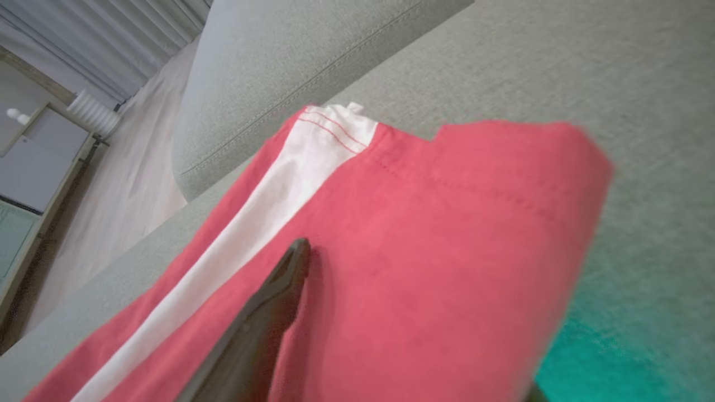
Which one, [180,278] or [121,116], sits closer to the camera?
[180,278]

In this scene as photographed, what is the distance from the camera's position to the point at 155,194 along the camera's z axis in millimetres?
1251

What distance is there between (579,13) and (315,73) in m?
0.255

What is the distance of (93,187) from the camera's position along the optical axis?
6.155ft

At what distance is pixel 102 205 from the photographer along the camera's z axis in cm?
159.6

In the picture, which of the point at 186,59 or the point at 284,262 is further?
the point at 186,59

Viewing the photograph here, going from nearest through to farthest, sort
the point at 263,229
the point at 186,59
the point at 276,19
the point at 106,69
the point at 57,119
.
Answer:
the point at 263,229 → the point at 276,19 → the point at 57,119 → the point at 186,59 → the point at 106,69

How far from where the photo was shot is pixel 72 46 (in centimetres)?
241.2

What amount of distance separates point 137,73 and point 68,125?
3.608 ft

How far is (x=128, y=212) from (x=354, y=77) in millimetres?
1505

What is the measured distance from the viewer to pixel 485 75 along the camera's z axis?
13.1 centimetres

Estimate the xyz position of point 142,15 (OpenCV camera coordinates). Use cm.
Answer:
(-199.7, -192.5, 243.0)

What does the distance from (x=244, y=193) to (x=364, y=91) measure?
104mm

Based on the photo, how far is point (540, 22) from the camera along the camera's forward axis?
0.136 metres

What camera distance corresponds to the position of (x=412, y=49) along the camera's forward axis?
0.188 meters

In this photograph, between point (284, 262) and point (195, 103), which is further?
point (195, 103)

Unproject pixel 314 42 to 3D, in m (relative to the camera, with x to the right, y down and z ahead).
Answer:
(-0.050, -0.211, 0.317)

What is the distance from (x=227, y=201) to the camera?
0.455 feet

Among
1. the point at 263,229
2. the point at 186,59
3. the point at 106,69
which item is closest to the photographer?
the point at 263,229

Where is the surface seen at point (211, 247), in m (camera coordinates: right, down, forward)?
(-0.063, 0.010, 0.119)

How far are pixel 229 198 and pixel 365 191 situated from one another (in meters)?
0.076

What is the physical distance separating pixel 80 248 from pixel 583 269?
6.906 feet

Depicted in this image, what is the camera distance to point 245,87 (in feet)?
1.134
